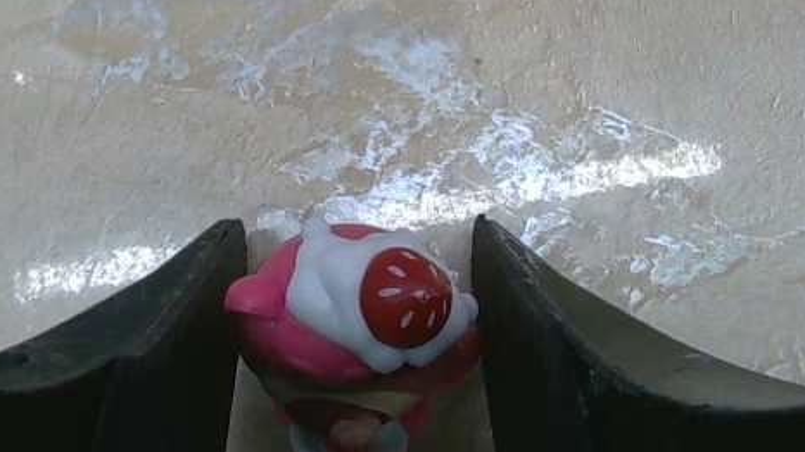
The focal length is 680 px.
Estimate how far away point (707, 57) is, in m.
0.159
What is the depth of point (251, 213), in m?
0.157
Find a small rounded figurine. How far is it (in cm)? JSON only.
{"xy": [356, 320], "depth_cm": 10.9}
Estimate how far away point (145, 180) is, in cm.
16.0
